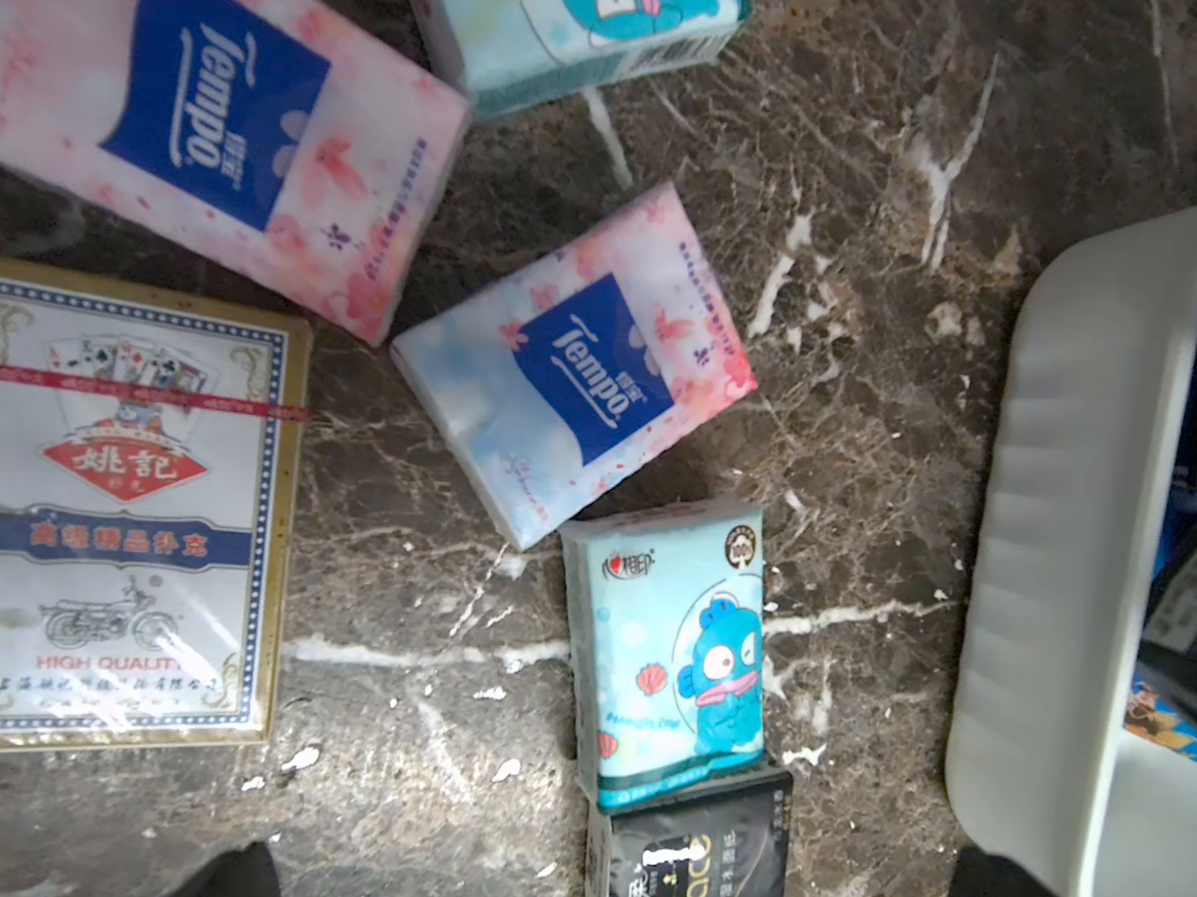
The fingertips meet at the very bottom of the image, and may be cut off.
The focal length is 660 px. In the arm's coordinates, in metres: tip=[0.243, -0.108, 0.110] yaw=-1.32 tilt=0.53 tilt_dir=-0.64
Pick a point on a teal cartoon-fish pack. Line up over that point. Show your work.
Teal cartoon-fish pack: at (667, 654)
Spot straight below the gripper: (481, 657)
Offset right in the image ~ 0.041 m
Offset up in the image ~ 0.004 m
Image right, in the arm's axes = (cos(yaw), sin(yaw)) = (cos(-1.32), sin(-1.32)) = (0.248, -0.969)
Image up, in the arm's axes = (-sin(yaw), cos(yaw)) = (0.969, 0.248)
Move = offset right * image right + offset up * image up = 0.041 * (0.248, -0.969) + 0.004 * (0.969, 0.248) = (0.014, -0.039) m
Goal = tip + move = (0.243, -0.108) + (0.014, -0.039) = (0.257, -0.147) m
Distance to move = sqrt(0.014**2 + (-0.039)**2) = 0.041 m
Lined up before the move (within 0.02 m)? 0.041 >= 0.02, so no
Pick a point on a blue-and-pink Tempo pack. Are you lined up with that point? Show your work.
Blue-and-pink Tempo pack: at (581, 368)
Spot straight below the gripper: (481, 657)
Offset right in the image ~ 0.018 m
Offset up in the image ~ 0.072 m
Image right, in the arm's axes = (cos(yaw), sin(yaw)) = (cos(-1.32), sin(-1.32)) = (0.248, -0.969)
Image up, in the arm's axes = (-sin(yaw), cos(yaw)) = (0.969, 0.248)
Move = offset right * image right + offset up * image up = 0.018 * (0.248, -0.969) + 0.072 * (0.969, 0.248) = (0.074, 0.000) m
Goal = tip + move = (0.243, -0.108) + (0.074, 0.000) = (0.317, -0.108) m
Distance to move = sqrt(0.074**2 + 0.000**2) = 0.074 m
Lined up (within 0.02 m)? 0.074 >= 0.02, so no
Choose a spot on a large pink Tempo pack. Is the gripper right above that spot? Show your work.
Large pink Tempo pack: at (202, 133)
Spot straight below the gripper: (481, 657)
Offset right in the image ~ -0.052 m
Offset up in the image ~ 0.109 m
Image right, in the arm's axes = (cos(yaw), sin(yaw)) = (cos(-1.32), sin(-1.32)) = (0.248, -0.969)
Image up, in the arm's axes = (-sin(yaw), cos(yaw)) = (0.969, 0.248)
Move = offset right * image right + offset up * image up = -0.052 * (0.248, -0.969) + 0.109 * (0.969, 0.248) = (0.093, 0.077) m
Goal = tip + move = (0.243, -0.108) + (0.093, 0.077) = (0.336, -0.031) m
Distance to move = sqrt(0.093**2 + 0.077**2) = 0.121 m
Lined up (within 0.02 m)? 0.121 >= 0.02, so no
